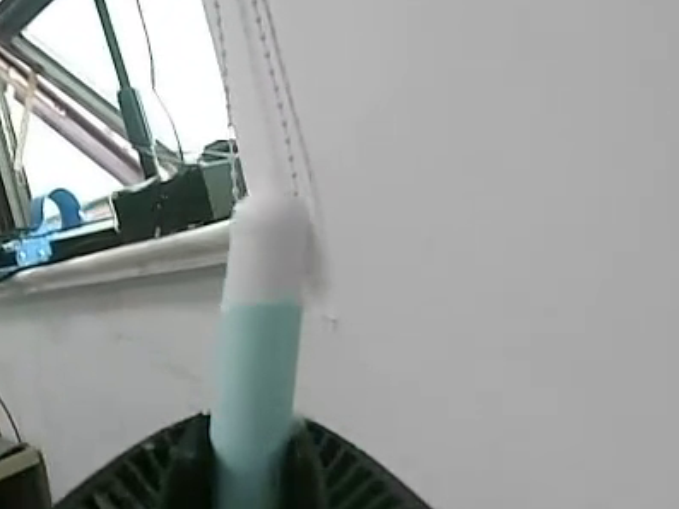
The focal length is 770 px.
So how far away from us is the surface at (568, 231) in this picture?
Roughly 0.426 m.
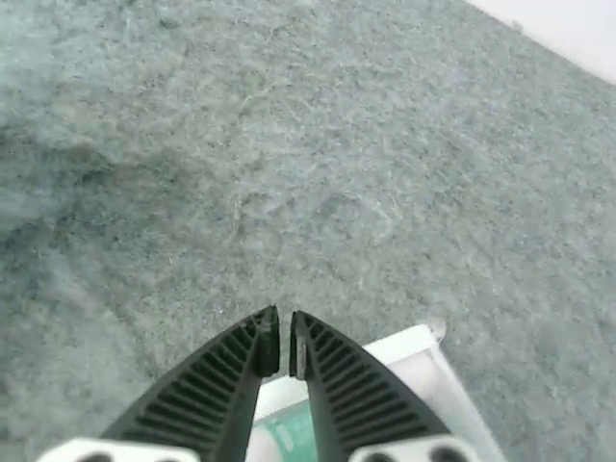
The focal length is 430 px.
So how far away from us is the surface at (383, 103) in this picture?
Roughly 0.269 m.
